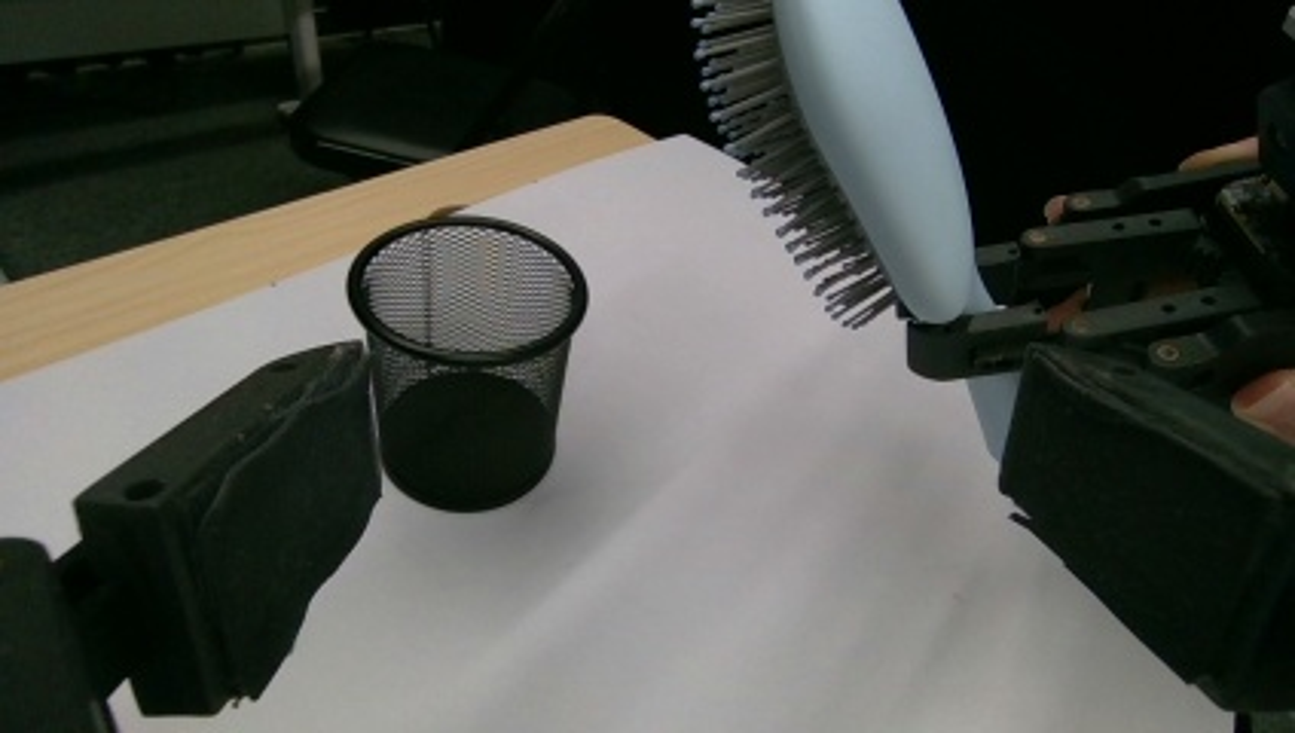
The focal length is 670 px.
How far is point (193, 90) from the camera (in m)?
1.692
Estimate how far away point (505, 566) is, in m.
0.280
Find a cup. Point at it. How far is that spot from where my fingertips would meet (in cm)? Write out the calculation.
Where the fingertips would meet: pixel (705, 378), depth ≈ 11.2 cm
Cup: pixel (465, 288), depth ≈ 30.2 cm
Ahead = object depth - fingertip depth = 30.2 - 11.2 = 19.0 cm
Right of the fingertips ≈ -9.2 cm
Down from the fingertips ≈ -3.8 cm
Distance = √(ahead² + right² + down²) = √(19.0² + (-9.2)² + (-3.8)²) = 21.4 cm
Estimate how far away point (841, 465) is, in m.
0.360
